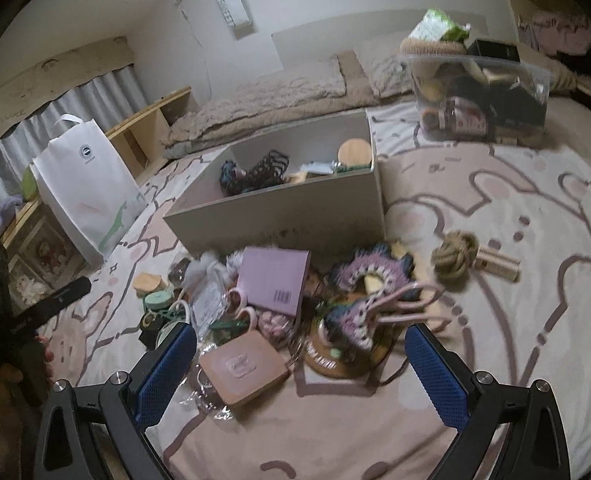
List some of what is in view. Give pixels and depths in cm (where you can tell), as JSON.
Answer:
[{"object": "open white box", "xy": [280, 214], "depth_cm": 28.9}, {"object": "rope knot", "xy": [456, 259]}, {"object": "lilac card", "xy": [274, 281], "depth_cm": 26.4}, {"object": "brown soap bar", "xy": [243, 369], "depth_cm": 21.0}, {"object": "clear bin", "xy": [480, 102]}, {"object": "white tote bag", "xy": [87, 190]}]

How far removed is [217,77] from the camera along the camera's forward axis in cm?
116.1

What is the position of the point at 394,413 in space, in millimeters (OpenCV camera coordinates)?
(82, 144, 156)

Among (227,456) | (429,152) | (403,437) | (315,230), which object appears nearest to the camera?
(403,437)

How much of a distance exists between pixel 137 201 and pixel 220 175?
0.401 meters

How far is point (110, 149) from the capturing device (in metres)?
0.582

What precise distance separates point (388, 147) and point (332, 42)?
0.902 metres

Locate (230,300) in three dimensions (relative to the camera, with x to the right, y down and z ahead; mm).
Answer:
(-76, 69, 273)

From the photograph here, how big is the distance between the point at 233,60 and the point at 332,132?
1.094 meters

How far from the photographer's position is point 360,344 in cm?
18.1

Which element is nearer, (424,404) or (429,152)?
(424,404)

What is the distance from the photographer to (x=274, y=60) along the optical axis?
3.516 ft

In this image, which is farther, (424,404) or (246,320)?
(246,320)

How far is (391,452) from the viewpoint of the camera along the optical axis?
0.129 m

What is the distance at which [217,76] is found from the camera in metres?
1.159

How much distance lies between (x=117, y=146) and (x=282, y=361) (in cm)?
135.0

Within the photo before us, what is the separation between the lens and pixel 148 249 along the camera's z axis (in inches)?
20.98

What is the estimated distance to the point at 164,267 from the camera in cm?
45.4
